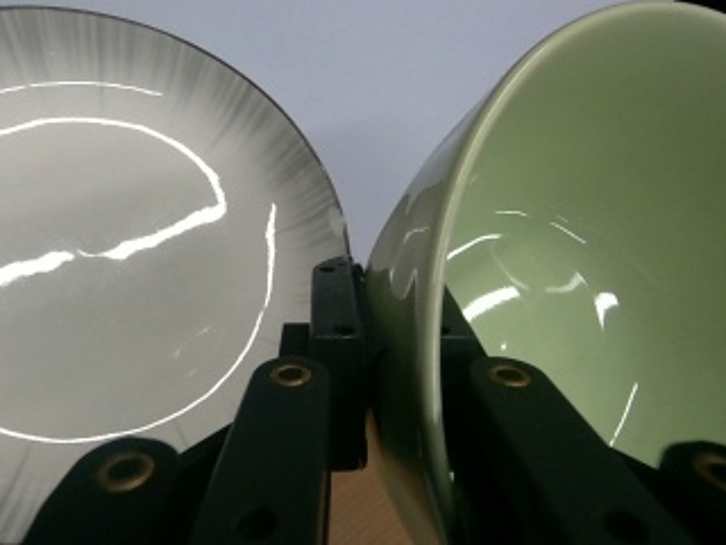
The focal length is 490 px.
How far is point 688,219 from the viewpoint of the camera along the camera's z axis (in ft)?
0.544

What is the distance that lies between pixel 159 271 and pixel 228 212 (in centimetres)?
3.7

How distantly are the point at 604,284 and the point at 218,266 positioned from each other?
0.467ft

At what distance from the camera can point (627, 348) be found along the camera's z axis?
17.7 centimetres

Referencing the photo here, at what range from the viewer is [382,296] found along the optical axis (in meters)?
0.092

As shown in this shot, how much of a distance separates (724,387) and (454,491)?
5.48 inches

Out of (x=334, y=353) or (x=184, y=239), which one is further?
(x=184, y=239)

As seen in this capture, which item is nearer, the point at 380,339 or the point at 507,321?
the point at 380,339

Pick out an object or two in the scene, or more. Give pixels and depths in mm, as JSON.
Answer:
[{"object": "grey plate", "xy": [69, 250], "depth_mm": 170}]

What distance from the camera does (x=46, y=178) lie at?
17.4cm

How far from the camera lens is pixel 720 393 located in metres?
0.166

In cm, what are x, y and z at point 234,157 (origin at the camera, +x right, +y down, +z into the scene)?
(-5.4, -4.9, 20.5)

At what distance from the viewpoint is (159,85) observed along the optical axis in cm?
19.5

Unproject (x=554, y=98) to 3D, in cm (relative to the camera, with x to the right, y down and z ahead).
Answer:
(4.7, -4.3, 12.6)

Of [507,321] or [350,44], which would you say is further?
[350,44]

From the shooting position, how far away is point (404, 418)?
77 millimetres

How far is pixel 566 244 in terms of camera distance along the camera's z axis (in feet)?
0.582

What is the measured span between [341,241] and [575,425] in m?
0.141
